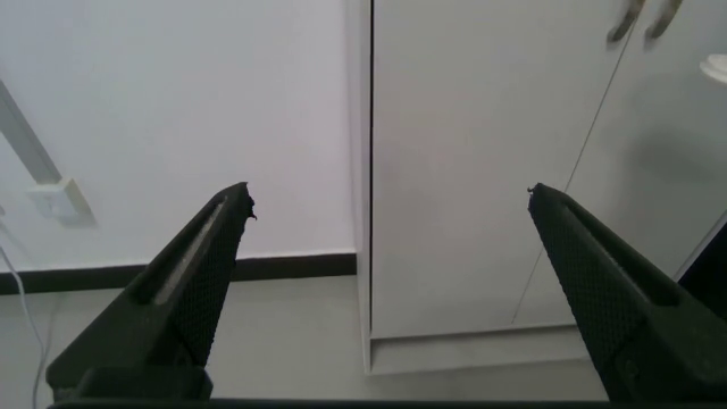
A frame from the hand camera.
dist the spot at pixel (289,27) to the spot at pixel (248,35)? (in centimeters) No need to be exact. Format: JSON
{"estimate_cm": 7}
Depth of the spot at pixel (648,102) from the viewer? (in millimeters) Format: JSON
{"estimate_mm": 428}
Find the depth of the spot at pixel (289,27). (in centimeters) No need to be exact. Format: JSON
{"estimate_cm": 61}
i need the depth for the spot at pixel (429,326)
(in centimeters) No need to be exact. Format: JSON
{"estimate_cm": 67}
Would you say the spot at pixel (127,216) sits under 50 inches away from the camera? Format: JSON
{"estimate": true}
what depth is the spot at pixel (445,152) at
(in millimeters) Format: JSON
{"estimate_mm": 440}
